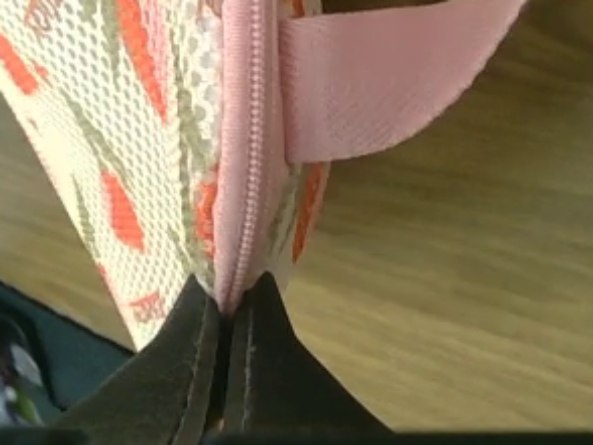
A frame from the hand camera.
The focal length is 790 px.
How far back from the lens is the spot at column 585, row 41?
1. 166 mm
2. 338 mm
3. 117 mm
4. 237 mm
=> 1. 166 mm
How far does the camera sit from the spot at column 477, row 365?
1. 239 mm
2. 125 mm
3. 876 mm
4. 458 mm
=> 1. 239 mm
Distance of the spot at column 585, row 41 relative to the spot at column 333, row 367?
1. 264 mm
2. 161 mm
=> 2. 161 mm
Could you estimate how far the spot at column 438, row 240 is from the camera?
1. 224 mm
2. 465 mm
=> 1. 224 mm
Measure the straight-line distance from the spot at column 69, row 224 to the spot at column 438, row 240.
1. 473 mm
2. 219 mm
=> 2. 219 mm
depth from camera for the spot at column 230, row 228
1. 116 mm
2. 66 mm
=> 1. 116 mm
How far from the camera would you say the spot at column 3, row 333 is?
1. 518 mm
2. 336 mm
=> 1. 518 mm
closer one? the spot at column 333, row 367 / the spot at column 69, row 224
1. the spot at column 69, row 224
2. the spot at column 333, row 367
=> 2. the spot at column 333, row 367
